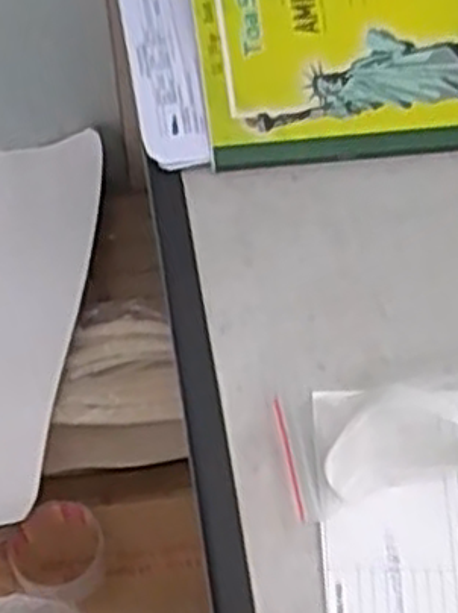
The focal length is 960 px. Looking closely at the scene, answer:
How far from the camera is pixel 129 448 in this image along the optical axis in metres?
0.880

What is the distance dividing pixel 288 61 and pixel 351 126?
56mm

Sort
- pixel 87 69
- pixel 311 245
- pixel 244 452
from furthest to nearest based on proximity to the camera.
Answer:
1. pixel 87 69
2. pixel 311 245
3. pixel 244 452

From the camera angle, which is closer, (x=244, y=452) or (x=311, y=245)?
(x=244, y=452)

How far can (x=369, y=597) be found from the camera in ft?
1.543

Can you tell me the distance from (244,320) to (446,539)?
0.167 metres

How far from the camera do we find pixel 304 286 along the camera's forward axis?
0.567 m

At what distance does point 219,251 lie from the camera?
0.574 meters

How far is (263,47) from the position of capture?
24.63 inches

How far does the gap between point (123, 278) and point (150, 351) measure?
0.593ft

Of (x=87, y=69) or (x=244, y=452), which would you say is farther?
(x=87, y=69)

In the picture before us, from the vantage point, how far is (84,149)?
1.044 meters

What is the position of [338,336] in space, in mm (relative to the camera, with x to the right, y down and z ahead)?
(63, 18, 552)

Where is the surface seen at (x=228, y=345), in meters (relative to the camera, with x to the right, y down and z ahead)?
(0.000, 0.023, 0.544)

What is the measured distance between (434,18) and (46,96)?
1.580 ft

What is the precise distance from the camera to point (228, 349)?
543 mm

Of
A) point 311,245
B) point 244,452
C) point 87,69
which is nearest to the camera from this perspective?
point 244,452

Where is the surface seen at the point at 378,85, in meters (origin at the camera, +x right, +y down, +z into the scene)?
(0.094, -0.136, 0.620)

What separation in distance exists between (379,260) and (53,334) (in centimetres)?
40.3

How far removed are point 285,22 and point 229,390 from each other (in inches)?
9.77

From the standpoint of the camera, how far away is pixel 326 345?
1.800 ft

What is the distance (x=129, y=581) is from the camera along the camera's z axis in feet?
2.769
